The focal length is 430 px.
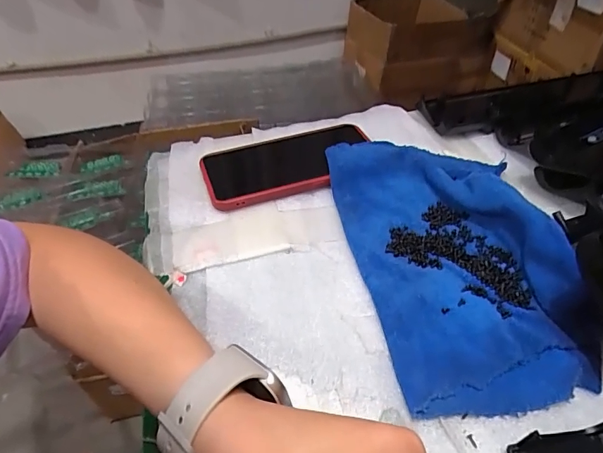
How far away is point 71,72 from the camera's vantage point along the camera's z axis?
4.612 feet

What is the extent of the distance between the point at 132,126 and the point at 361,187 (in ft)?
4.707

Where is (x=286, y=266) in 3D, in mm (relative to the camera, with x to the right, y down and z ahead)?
(-12, 30, 321)

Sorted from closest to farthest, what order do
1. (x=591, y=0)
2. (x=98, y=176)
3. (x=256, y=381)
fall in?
(x=256, y=381) < (x=98, y=176) < (x=591, y=0)

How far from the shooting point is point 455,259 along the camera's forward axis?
0.320m

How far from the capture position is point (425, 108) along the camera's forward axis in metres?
0.469

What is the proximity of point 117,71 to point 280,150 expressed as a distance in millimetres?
1276

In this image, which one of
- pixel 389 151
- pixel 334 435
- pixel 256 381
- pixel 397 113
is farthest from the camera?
pixel 397 113

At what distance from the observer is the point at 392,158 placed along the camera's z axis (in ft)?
1.282

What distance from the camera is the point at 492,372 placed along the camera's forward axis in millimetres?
258

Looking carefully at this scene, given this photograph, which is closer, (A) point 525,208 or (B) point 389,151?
(A) point 525,208

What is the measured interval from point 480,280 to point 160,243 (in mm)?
247

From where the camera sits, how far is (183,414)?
0.181 meters

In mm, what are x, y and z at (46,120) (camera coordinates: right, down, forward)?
(-911, -381, 1493)

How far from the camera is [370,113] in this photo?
46.0cm

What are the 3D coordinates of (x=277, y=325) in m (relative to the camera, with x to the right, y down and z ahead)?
(-0.016, 0.066, 0.287)

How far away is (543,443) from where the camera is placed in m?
0.226

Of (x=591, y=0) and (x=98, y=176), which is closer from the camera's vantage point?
(x=98, y=176)

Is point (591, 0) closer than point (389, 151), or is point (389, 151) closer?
point (389, 151)

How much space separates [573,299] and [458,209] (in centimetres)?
11.1

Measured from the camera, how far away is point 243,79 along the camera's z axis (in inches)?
53.63

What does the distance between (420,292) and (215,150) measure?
23.2 centimetres

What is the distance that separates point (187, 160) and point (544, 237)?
30.8cm
